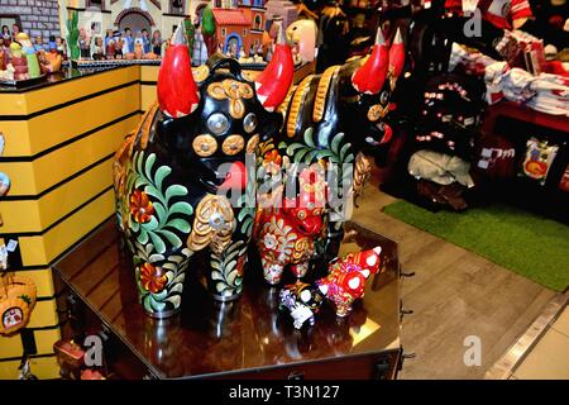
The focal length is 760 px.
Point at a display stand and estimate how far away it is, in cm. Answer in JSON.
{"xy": [226, 324], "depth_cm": 174.0}
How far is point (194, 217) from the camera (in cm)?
155.6
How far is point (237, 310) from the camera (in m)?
1.78
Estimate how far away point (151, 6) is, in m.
1.97
